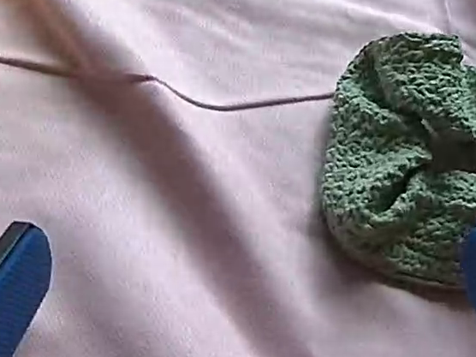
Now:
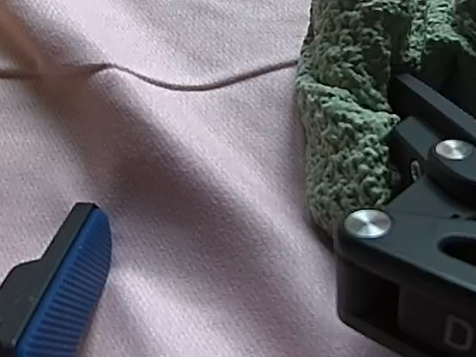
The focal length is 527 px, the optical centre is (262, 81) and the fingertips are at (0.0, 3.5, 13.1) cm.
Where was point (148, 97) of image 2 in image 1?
[180, 109]
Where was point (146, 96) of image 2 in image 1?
[179, 108]
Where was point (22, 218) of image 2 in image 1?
[58, 195]
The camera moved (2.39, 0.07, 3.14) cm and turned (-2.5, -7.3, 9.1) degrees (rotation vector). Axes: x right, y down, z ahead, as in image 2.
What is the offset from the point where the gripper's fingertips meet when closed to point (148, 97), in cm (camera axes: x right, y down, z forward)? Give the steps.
Match in image 1: (180, 109)
Lens distortion: small
Without the rotation = (180, 109) rotated by (2.5, 7.3, -9.1) degrees = (251, 93)
Shift in x = 251 - 148 = 103 px
Pixels from centre = 251 - 262 = -11 px
Depth = (focal length * move right - pixels from centre * move ahead) / shift = (527 * 2.39 - (-11) * 3.14) / 103 = (1259.53 - (-34.54)) / 103 = 1294.07 / 103 = 12.6 cm
Right of the camera = (x - centre x) * depth / focal length = (148 - 262) * 12.6 / 527 = -2.7 cm
Down from the camera = (y - centre y) * depth / focal length = (97 - 81) * 12.6 / 527 = 0.4 cm
Offset = (right, down, depth) - fingertips = (-2.7, 0.4, 12.6) - (0.0, 3.5, 13.1) = (-2.7, -3.1, -0.5) cm
Between the fingers? no
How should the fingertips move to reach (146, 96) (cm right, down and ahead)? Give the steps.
Match in image 1: (179, 108)
Lens distortion: small
Without the rotation = (179, 108) rotated by (2.5, 7.3, -9.1) degrees = (250, 92)
Shift in x = 250 - 146 = 104 px
Pixels from centre = 250 - 262 = -12 px
Depth = (focal length * move right - pixels from centre * move ahead) / shift = (527 * 2.39 - (-12) * 3.14) / 104 = (1259.53 - (-37.68)) / 104 = 1297.21 / 104 = 12.5 cm
Right of the camera = (x - centre x) * depth / focal length = (146 - 262) * 12.5 / 527 = -2.8 cm
Down from the camera = (y - centre y) * depth / focal length = (96 - 81) * 12.5 / 527 = 0.4 cm
Offset = (right, down, depth) - fingertips = (-2.8, 0.4, 12.5) - (0.0, 3.5, 13.1) = (-2.8, -3.1, -0.6) cm
Between the fingers? no
